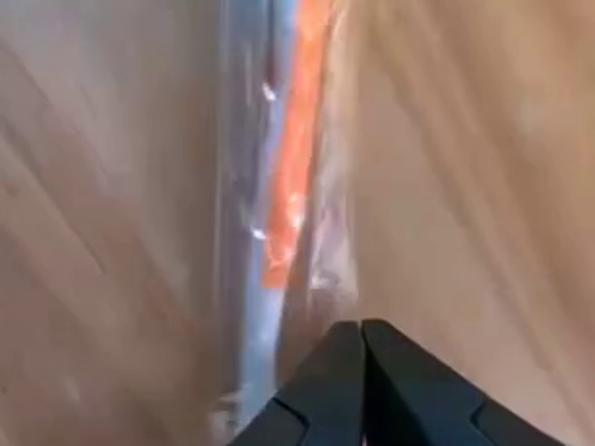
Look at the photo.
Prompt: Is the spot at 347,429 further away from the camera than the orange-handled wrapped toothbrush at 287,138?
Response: Nope

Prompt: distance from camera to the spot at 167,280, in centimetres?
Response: ~10.1 cm

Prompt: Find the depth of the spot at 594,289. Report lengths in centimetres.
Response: ~11.3 cm

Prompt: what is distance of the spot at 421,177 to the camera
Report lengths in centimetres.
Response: ~10.7 cm

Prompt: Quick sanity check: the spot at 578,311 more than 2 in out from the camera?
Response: Yep

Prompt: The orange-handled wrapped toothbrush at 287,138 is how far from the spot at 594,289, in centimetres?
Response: ~6.2 cm

